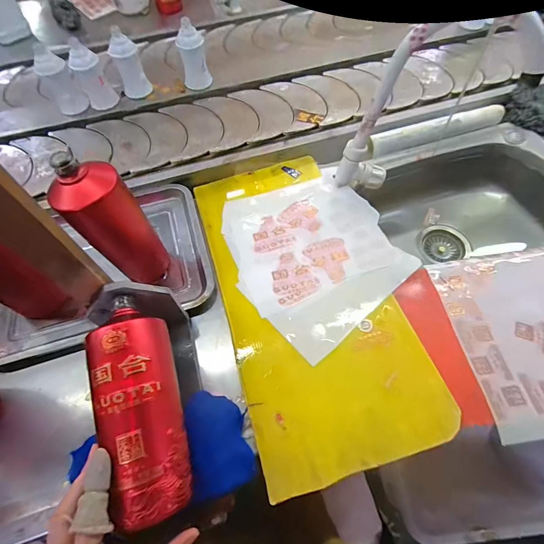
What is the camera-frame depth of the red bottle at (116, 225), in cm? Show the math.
Opposite edges: (50, 157), (169, 268)
True size parallel to the image plane ≈ 21.7 cm
Apparent size = √((169 - 50)² + (268 - 157)²) = 163 px
Focal length ≈ 310 px
Distance from the camera = focal length × true size / apparent size = 310 × 21.7 / 163 = 41.3 cm
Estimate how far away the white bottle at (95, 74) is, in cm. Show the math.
Opposite edges: (70, 37), (111, 109)
True size parallel to the image plane ≈ 17.5 cm
Apparent size = √((111 - 70)² + (109 - 37)²) = 83 px
Distance from the camera = focal length × true size / apparent size = 310 × 17.5 / 83 = 65.4 cm
